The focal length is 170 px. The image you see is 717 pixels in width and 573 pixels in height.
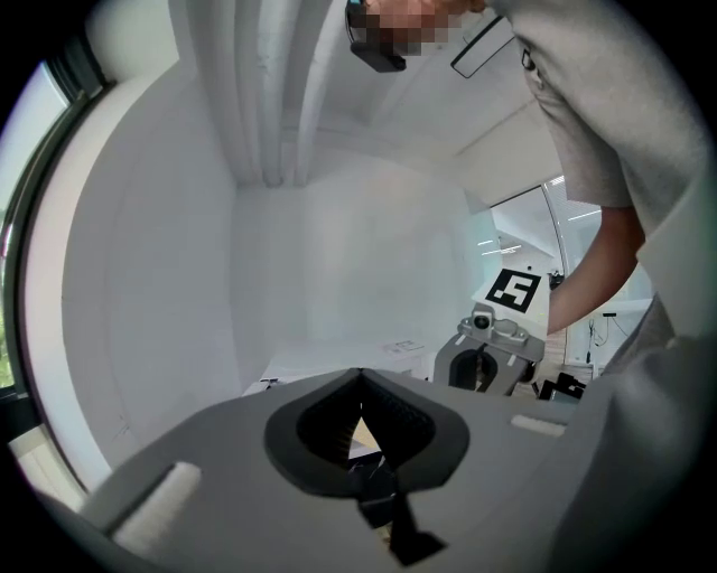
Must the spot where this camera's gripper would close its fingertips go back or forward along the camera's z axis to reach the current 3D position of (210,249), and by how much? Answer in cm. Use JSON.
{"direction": "forward", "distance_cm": 57.5}

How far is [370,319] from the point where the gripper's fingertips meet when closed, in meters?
1.138

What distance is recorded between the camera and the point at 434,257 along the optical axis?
1.487 meters

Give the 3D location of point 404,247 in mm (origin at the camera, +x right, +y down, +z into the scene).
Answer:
(391, -329, 1381)

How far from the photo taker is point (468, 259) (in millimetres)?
1683

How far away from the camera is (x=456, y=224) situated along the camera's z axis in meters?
1.658

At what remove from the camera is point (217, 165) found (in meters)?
0.628

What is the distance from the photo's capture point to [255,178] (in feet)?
3.028

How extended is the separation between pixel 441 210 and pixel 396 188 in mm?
574

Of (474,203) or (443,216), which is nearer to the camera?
(443,216)

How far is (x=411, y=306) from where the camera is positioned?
135.9 cm

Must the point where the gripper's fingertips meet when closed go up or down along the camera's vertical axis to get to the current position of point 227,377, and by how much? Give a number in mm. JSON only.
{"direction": "down", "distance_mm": 462}

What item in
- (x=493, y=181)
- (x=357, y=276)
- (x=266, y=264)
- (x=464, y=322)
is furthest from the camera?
(x=493, y=181)

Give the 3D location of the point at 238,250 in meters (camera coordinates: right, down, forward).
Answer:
(-0.792, -0.242, 0.967)

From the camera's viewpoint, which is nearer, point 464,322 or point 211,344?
point 464,322

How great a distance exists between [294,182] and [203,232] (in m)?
0.727

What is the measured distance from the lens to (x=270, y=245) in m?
1.040

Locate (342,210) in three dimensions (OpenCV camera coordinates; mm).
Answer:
(-124, -577, 1219)

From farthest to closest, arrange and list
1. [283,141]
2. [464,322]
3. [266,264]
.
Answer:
[266,264] > [283,141] > [464,322]

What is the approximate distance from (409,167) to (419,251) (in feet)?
3.058

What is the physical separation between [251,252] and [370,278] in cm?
84.7

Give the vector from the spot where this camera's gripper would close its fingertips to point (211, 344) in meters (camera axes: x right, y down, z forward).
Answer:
(-0.711, 0.221, 0.527)

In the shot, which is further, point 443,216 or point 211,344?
point 443,216

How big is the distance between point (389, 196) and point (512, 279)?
1.451 metres

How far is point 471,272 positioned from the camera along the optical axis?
5.501ft

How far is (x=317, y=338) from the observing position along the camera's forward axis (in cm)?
110.1

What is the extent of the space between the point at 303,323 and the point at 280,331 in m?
0.156
